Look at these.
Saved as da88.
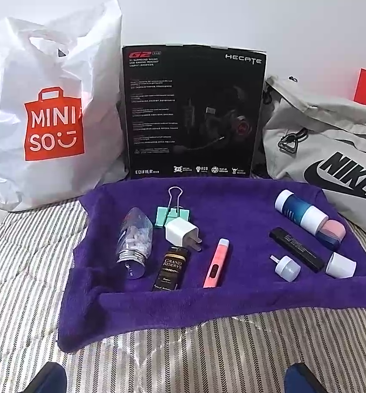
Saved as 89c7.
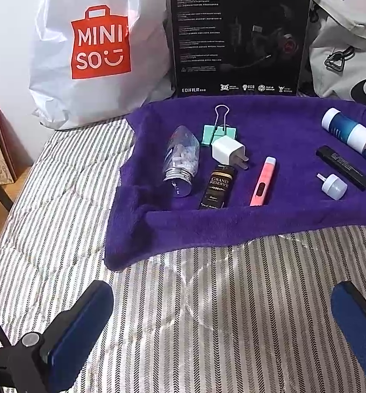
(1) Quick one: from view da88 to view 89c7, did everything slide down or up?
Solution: up
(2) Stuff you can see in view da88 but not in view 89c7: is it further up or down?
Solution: up
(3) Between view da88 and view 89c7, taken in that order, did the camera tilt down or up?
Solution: down
